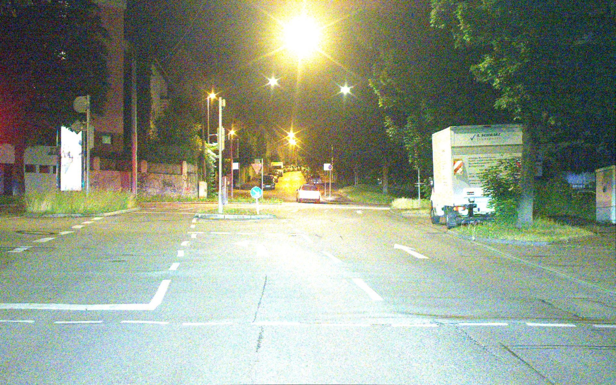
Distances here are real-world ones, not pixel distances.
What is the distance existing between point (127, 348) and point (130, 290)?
5.04 m

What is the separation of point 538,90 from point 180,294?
16003 millimetres

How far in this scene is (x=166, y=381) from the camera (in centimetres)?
832

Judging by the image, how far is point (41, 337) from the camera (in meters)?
10.4

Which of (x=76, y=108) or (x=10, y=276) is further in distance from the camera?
(x=76, y=108)

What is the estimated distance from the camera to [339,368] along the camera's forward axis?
8924 mm

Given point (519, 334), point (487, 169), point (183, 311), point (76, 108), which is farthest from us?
point (76, 108)

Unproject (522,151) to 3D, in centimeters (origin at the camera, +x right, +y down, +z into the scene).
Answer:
(619, -104, 3150)

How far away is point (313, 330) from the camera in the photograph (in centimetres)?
1112

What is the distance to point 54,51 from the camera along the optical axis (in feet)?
161

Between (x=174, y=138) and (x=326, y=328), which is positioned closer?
(x=326, y=328)

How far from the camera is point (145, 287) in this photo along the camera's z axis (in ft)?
49.6

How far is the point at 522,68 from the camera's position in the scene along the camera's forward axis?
26432mm

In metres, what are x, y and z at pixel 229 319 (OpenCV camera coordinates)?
(-0.84, 1.41, 11.96)

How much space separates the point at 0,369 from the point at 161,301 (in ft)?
15.7

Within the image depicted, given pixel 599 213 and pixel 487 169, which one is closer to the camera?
pixel 487 169

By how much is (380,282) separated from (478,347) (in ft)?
20.9

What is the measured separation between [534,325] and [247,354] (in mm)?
3557

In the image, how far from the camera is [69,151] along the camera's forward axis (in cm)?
5342

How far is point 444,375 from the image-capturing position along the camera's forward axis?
873cm

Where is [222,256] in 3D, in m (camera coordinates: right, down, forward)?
(-1.58, 1.28, 20.85)

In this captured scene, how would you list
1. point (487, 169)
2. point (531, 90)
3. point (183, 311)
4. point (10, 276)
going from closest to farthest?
point (183, 311) → point (10, 276) → point (531, 90) → point (487, 169)

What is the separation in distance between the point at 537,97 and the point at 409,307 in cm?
1655
